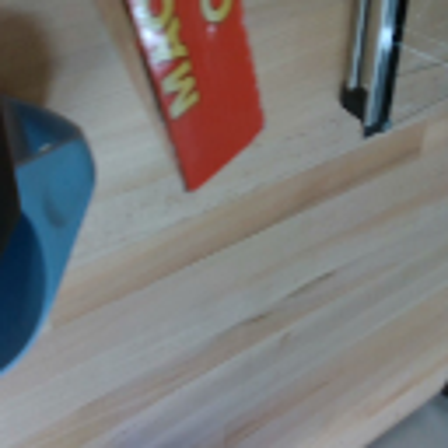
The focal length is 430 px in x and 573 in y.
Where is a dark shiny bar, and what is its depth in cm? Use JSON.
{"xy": [376, 61], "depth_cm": 34.8}
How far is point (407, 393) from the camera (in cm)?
69.8
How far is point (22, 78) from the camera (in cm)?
27.3
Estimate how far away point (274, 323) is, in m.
0.471
